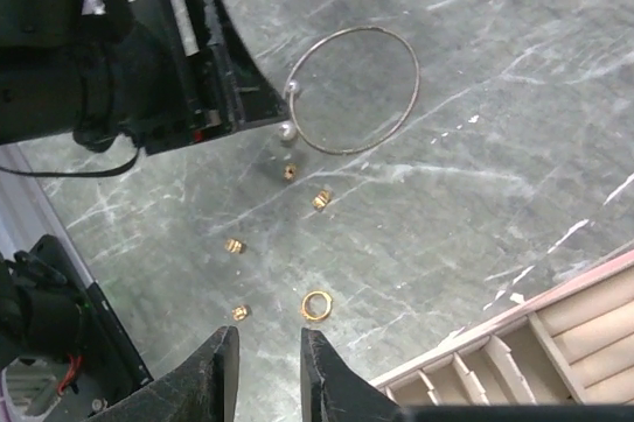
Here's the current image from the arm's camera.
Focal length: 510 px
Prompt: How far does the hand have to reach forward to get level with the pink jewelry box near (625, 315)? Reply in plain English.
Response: It's 5.7 cm.

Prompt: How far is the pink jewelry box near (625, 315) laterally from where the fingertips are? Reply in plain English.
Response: Looks like 16.4 cm right.

